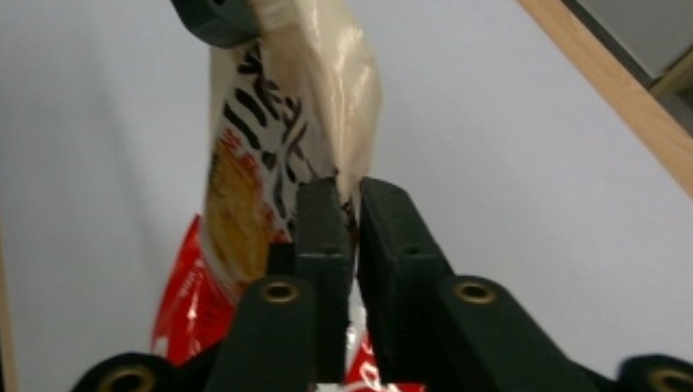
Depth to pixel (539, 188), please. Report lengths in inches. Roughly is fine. 15
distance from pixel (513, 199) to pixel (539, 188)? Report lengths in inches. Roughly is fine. 1
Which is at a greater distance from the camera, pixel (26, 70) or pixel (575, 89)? pixel (575, 89)
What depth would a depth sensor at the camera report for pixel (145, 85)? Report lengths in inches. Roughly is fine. 14
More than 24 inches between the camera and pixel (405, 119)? no
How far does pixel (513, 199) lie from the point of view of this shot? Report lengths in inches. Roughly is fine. 14
